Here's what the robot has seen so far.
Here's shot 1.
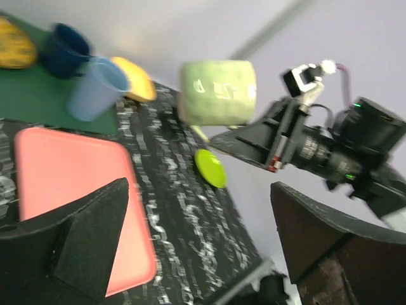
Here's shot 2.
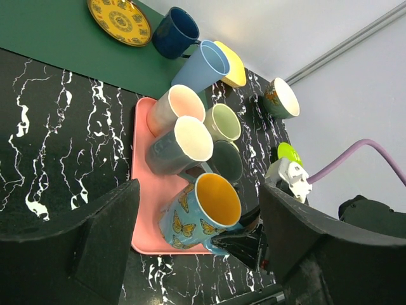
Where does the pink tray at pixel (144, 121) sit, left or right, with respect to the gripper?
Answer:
left
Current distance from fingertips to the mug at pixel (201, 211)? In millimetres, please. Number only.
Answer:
182
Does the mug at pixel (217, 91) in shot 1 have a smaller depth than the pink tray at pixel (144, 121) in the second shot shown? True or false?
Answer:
true
